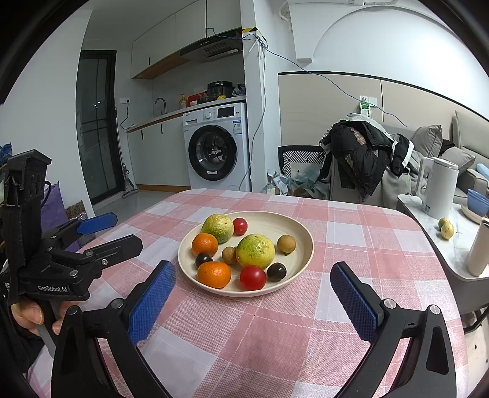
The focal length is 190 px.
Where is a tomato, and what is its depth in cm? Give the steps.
Location: (252, 277)
Edges: (239, 279), (266, 276)
Span in pixels = √((266 − 239)² + (279 − 276)²) = 27 px
Real span ≈ 3.2 cm
Distance from the camera = focal length × real span / span in pixels = 190 × 3.2 / 27 = 22.5 cm
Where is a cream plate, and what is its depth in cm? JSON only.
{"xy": [272, 226], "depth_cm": 34.9}
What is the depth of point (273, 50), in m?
1.486
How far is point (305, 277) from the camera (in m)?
0.235
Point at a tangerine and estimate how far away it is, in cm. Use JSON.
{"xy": [214, 274], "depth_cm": 21.0}
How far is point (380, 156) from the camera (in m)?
0.904
